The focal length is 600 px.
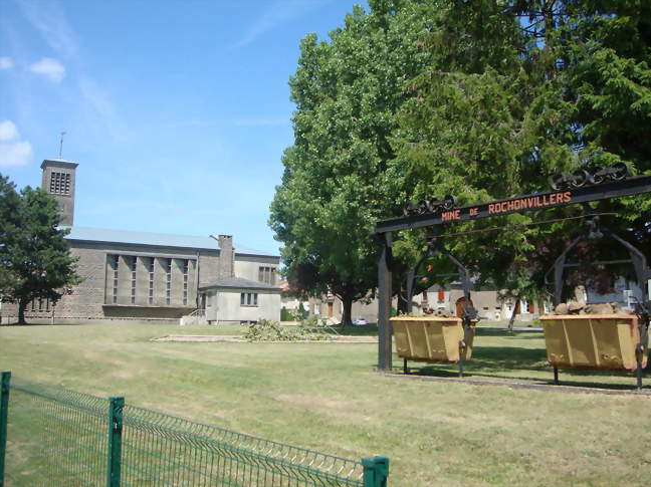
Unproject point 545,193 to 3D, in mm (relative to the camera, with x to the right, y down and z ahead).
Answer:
(4011, -918, 10992)

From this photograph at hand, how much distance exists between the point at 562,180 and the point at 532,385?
3687 millimetres

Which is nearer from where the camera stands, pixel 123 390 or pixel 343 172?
pixel 123 390

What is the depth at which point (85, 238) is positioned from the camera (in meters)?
64.6

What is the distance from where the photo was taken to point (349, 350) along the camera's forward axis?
20719 mm

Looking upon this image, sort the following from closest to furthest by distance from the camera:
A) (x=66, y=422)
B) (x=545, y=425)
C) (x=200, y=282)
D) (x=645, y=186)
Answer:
(x=66, y=422), (x=545, y=425), (x=645, y=186), (x=200, y=282)

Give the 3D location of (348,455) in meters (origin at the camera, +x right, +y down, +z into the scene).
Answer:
(0.25, 2.33, 6.62)

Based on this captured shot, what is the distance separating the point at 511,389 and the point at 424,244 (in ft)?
23.4

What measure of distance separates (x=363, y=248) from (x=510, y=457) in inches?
958

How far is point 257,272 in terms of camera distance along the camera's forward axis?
74750 mm

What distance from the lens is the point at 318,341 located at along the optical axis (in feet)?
88.8

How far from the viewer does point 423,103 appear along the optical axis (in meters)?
17.7

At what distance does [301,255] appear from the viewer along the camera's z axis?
135 ft

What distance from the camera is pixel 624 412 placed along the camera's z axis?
8437mm

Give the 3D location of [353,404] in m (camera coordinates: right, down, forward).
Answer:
(0.44, 2.58, 9.64)

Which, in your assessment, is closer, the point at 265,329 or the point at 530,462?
the point at 530,462

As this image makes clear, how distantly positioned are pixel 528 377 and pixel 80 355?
1214 centimetres

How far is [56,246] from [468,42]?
45.7 m

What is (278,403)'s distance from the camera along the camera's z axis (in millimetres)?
9805

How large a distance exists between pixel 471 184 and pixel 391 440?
419 inches

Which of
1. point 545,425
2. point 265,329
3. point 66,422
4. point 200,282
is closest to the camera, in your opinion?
point 66,422

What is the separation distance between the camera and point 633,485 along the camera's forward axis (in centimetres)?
544

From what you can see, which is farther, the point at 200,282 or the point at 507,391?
the point at 200,282
